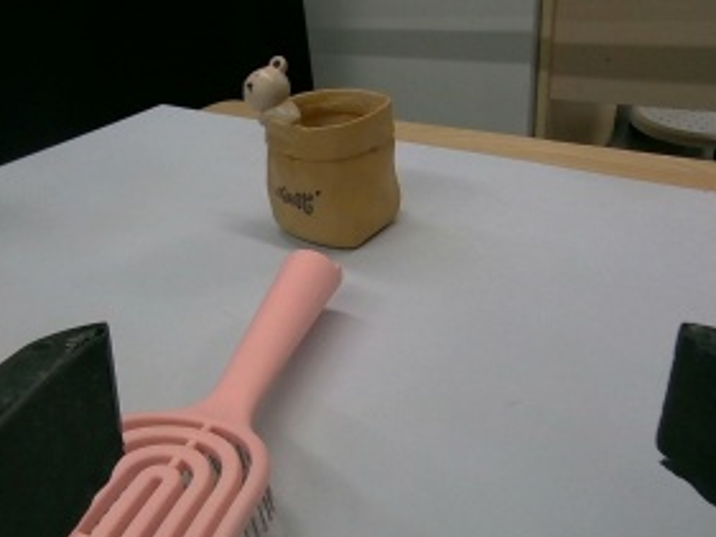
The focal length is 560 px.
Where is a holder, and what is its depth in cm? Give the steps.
Pixel: (329, 164)
Edges: (265, 165), (393, 132)
Size in the image = √((393 − 265)² + (165 − 132)²) = 132 px
Physical size ≈ 7.8 cm
Distance = focal length × physical size ÷ size in the image = 560 × 7.8 ÷ 132 = 33.1 cm
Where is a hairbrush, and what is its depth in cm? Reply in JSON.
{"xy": [220, 431], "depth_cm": 19.3}
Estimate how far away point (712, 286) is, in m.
0.259
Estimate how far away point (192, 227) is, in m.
0.394
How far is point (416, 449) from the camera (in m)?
0.207
